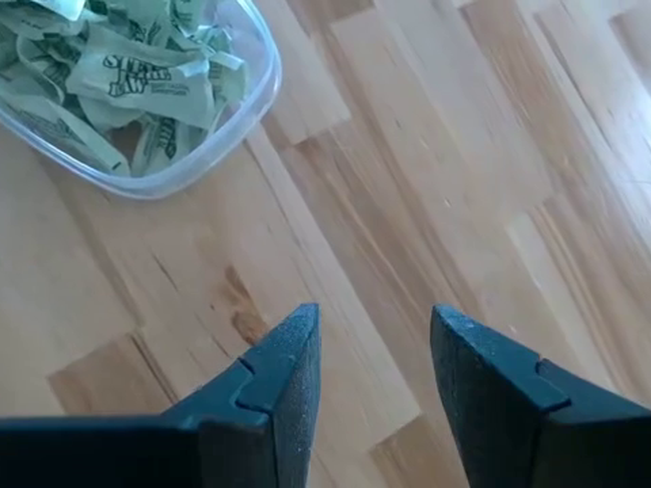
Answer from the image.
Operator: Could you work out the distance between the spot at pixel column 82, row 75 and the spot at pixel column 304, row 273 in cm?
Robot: 12.0 cm
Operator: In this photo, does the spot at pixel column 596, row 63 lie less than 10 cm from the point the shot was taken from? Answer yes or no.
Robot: no
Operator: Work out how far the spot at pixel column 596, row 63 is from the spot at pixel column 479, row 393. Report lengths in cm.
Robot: 26.4 cm
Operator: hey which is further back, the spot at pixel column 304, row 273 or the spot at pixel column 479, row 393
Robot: the spot at pixel column 304, row 273
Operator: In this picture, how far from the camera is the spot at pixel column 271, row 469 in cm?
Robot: 6.1 cm
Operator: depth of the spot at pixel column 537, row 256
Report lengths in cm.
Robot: 23.2 cm
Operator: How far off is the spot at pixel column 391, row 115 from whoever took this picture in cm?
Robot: 22.9 cm
